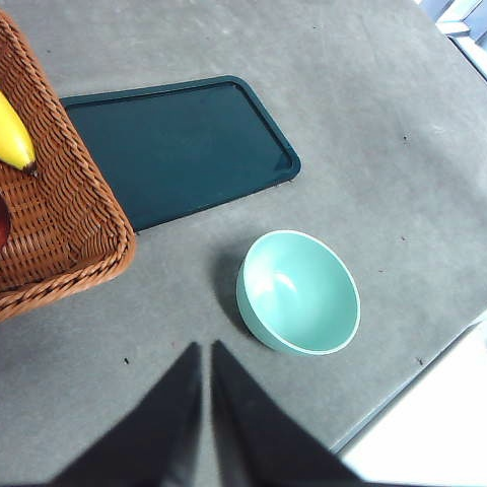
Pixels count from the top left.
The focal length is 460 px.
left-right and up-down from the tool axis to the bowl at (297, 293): 91 mm right / 142 mm down
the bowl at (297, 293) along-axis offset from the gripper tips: 319 mm
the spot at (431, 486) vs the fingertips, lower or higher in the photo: lower
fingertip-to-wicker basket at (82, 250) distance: 286 mm
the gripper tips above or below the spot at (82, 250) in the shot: below
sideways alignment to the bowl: 91 mm right
